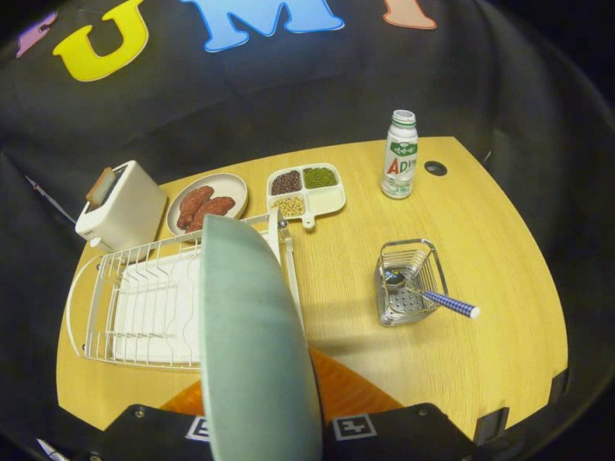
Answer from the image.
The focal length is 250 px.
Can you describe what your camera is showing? Your gripper is holding a pale green dish over a wooden table with a dish rack, a toaster, food in dishes, a bottle and a wire basket, against a black backdrop with colorful letters.
Estimate the camera's range to the table at pixel (x=480, y=351). [mm] Roughly 267 mm
Please tell me the depth of the dish rack at pixel (x=139, y=305) as seen from the camera. [mm] Roughly 396 mm
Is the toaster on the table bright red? No, the toaster is white.
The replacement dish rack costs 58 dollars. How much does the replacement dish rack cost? It costs 58 dollars.
Which one is more in the foreground, the white divided tray at pixel (x=306, y=190) or point (x=399, y=101)? The white divided tray at pixel (x=306, y=190)
Identify whichever of the white toaster at pixel (x=123, y=206) and the round dish at pixel (x=227, y=187) lies farther from the camera. The round dish
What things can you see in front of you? Toaster, plate of reddish-brown food, divided dish, bottle, dish rack, wire basket, utensil, pale green dish, table
